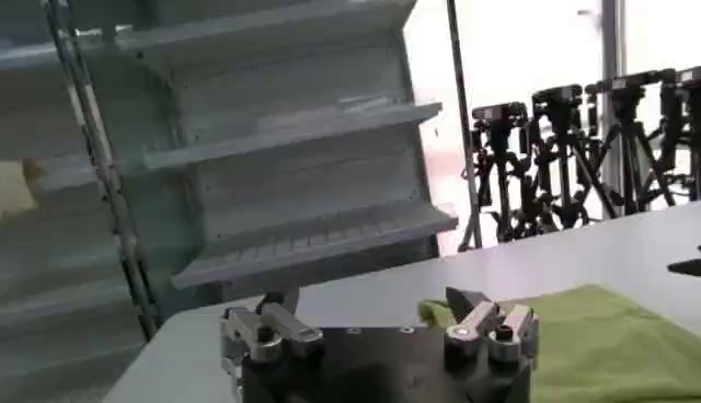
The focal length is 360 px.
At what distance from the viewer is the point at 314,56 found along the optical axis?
139.5 centimetres

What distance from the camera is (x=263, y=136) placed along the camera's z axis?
1030 mm

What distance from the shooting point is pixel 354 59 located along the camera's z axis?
1.416 meters

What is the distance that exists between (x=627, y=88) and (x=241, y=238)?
153.5 cm

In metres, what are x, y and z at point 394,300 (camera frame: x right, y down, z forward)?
(0.067, 0.147, 0.564)

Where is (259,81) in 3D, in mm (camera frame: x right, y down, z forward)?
(-355, -478, 1386)

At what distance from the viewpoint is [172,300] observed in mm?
1090

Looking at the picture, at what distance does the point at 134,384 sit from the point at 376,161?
1132 mm

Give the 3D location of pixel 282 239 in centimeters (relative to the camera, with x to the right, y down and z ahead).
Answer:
(-24.3, 11.6, 126.8)

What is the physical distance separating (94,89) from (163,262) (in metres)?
0.503

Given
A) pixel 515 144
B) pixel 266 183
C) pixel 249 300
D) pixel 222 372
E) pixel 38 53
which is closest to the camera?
pixel 222 372

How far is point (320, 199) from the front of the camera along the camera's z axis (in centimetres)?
144.9

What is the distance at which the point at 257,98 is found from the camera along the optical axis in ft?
4.578

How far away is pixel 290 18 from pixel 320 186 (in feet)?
2.049

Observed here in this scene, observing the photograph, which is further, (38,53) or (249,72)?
(249,72)

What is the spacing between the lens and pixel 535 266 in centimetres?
58.4

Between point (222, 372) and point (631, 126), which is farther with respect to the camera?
point (631, 126)

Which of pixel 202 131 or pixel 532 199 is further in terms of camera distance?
pixel 202 131

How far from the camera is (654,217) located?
700 millimetres

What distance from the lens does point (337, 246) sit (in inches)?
44.31

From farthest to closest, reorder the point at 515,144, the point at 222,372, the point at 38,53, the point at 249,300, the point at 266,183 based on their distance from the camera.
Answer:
1. the point at 266,183
2. the point at 515,144
3. the point at 38,53
4. the point at 249,300
5. the point at 222,372

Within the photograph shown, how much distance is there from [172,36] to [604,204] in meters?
1.622

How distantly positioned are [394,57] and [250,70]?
1.861 ft
